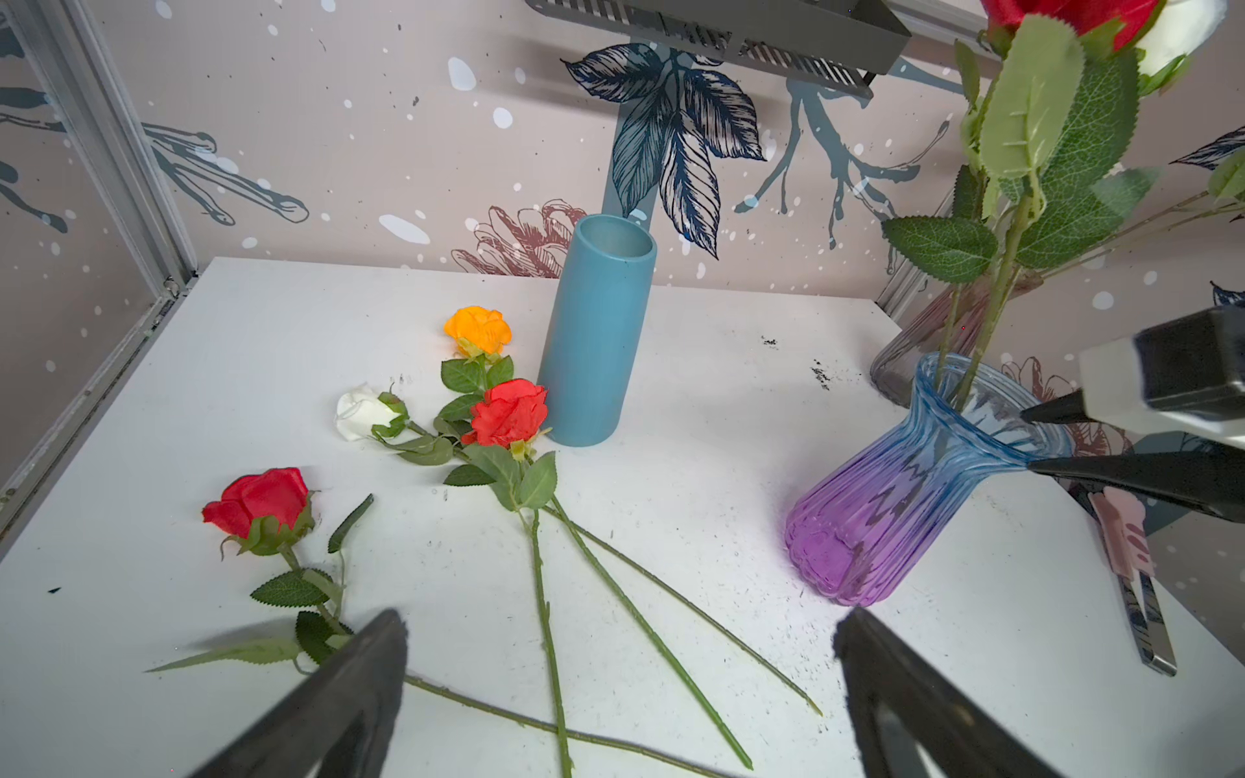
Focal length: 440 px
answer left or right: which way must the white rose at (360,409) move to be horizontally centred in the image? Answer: right
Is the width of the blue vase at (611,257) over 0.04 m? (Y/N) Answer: Y
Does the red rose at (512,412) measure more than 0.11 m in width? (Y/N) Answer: N
